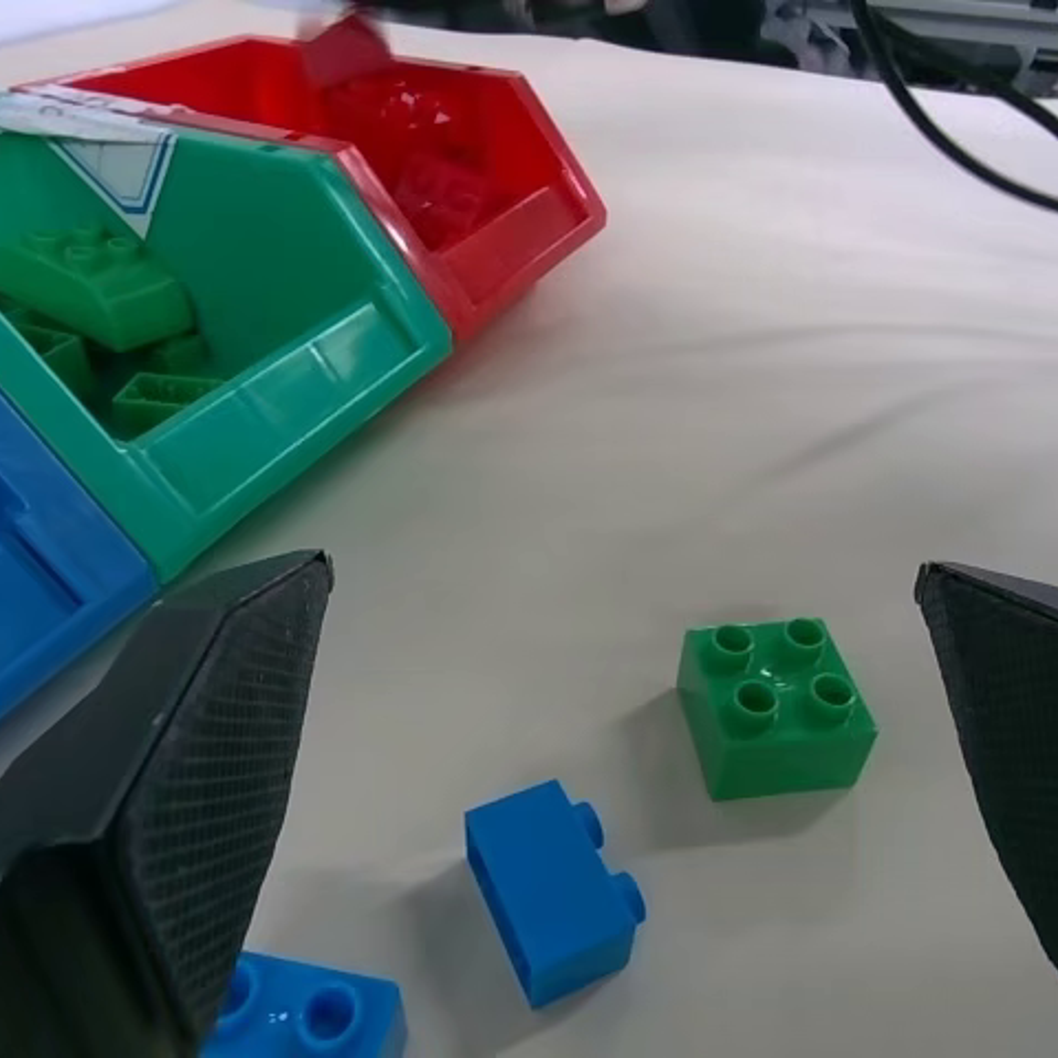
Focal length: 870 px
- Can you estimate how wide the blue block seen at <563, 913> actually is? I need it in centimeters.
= 2.1
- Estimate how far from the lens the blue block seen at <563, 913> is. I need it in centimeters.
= 14.4
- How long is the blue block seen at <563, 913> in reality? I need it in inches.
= 1.3
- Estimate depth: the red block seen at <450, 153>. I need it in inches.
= 14.2
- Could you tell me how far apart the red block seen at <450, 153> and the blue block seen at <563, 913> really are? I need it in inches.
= 12.4
